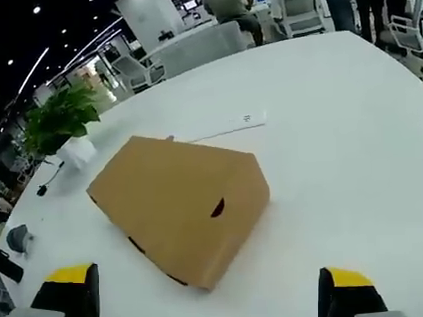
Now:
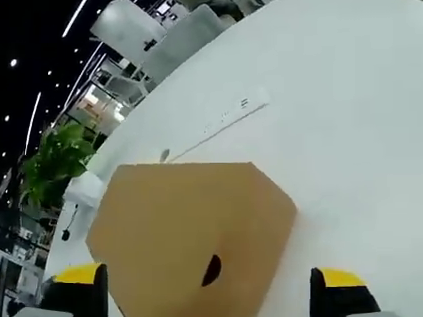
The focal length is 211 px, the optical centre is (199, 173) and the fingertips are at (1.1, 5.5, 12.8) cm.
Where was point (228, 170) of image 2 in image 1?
[233, 156]
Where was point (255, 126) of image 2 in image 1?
[252, 136]
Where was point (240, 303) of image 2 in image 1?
[223, 248]
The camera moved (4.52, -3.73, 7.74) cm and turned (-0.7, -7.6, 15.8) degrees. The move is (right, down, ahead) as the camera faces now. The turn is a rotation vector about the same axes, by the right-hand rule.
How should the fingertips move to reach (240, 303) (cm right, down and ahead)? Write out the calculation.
In image 1: (223, 248)
Lens distortion: too large to triangulate
Depth ≈ 13.6 cm
Right of the camera ≈ 3.1 cm
Down from the camera ≈ 9.8 cm
Offset = (right, down, depth) - fingertips = (3.1, 9.8, 13.6) - (1.1, 5.5, 12.8) = (2.0, 4.3, 0.8) cm
Between the fingers? no
